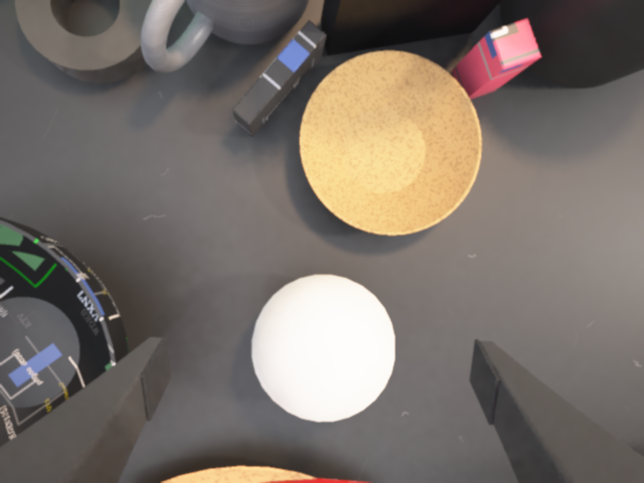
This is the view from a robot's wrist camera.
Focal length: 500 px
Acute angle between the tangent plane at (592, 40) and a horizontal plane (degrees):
88 degrees
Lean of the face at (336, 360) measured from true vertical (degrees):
83 degrees
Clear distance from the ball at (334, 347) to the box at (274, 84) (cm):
8 centimetres
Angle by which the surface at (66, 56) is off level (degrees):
0 degrees
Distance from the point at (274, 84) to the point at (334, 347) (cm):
12 centimetres
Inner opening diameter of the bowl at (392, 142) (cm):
9 centimetres
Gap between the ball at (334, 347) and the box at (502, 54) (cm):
11 centimetres
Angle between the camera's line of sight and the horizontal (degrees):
85 degrees
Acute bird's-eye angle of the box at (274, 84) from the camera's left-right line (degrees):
50 degrees
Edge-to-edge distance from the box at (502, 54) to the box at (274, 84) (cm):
7 centimetres
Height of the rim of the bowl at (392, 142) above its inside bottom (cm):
2 centimetres
